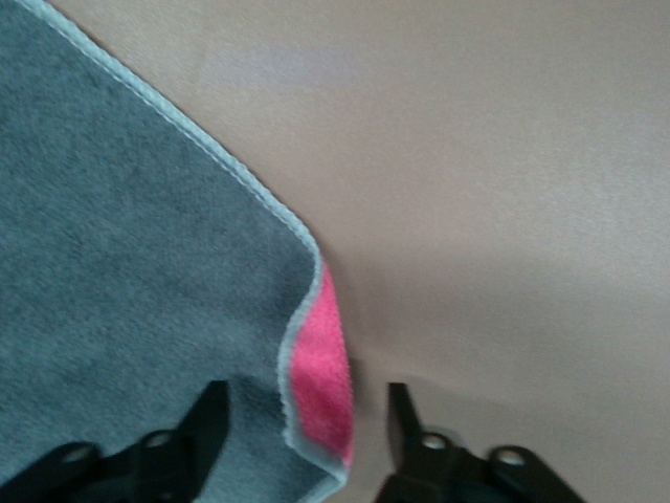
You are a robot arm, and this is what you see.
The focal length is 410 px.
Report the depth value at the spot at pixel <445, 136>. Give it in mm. 146
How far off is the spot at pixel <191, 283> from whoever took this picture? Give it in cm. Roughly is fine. 15
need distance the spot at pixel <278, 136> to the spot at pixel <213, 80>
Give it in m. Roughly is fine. 0.03
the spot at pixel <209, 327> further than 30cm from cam No
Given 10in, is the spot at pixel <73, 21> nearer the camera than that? Yes
